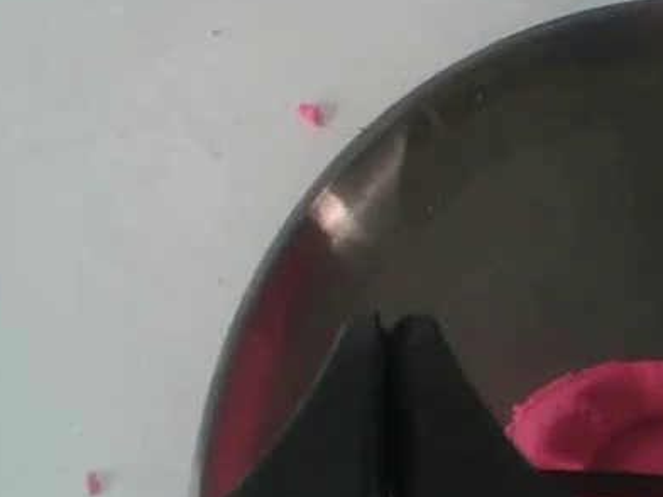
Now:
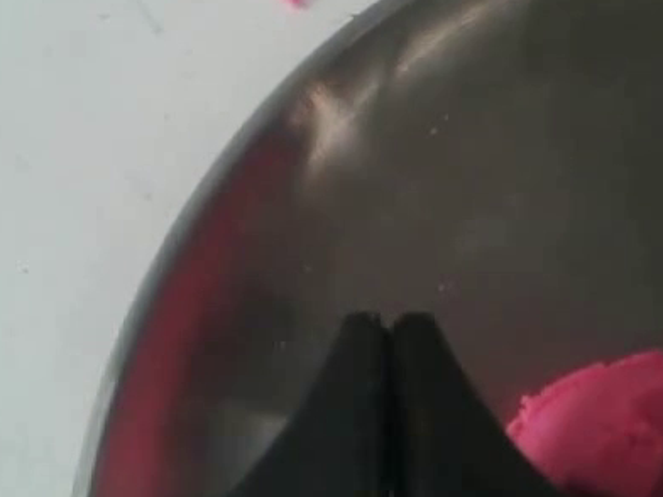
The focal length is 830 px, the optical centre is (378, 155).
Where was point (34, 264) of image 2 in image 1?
[141, 340]
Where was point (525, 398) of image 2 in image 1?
[515, 406]
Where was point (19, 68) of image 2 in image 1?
[118, 195]
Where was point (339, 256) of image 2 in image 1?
[366, 311]
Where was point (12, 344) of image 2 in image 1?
[131, 401]
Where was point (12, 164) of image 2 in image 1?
[119, 267]
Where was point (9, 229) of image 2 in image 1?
[121, 316]
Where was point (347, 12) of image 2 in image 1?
[357, 127]
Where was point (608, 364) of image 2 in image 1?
[578, 375]
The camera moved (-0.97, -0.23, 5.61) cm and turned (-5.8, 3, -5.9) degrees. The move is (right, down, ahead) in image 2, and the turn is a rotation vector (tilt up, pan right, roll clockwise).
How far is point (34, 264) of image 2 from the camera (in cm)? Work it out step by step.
In image 1: (141, 340)
Lens distortion: small
Without the rotation = (141, 340) rotated by (5.8, -3, 5.9) degrees = (84, 229)
Shift in x = 84 - 34 = 50 px
Pixels from centre = 84 - 378 = -294 px
Depth = (focal length * move right - pixels from centre * move ahead) / shift = (830 * (-0.97) - (-294) * 5.61) / 50 = (-805.1 - (-1649.34)) / 50 = 844.24 / 50 = 16.9 cm
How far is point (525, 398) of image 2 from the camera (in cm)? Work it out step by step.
In image 1: (515, 406)
Lens distortion: small
Without the rotation = (515, 406) rotated by (5.8, -3, 5.9) degrees = (446, 326)
Shift in x = 446 - 525 = -79 px
Pixels from centre = 446 - 378 = 68 px
Depth = (focal length * move right - pixels from centre * move ahead) / shift = (830 * (-0.97) - 68 * 5.61) / (-79) = (-805.1 - 381.48) / (-79) = -1186.58 / (-79) = 15.0 cm
